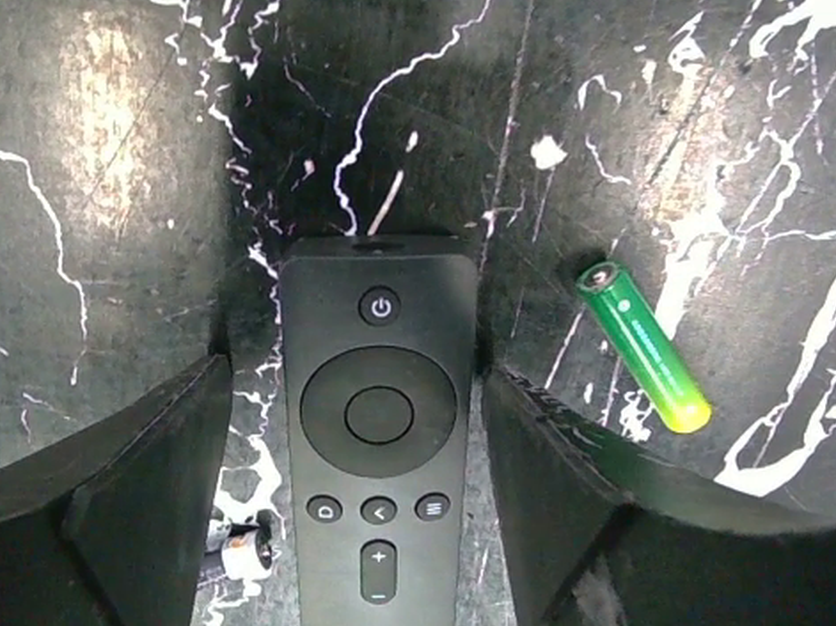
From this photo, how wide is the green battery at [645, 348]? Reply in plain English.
I'd put it at 1.0 centimeters.
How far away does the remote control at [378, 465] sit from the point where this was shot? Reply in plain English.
Around 14.6 centimeters.
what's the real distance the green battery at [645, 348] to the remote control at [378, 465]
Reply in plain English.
Around 6.0 centimeters.
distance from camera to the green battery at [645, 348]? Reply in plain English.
Roughly 14.2 centimeters.
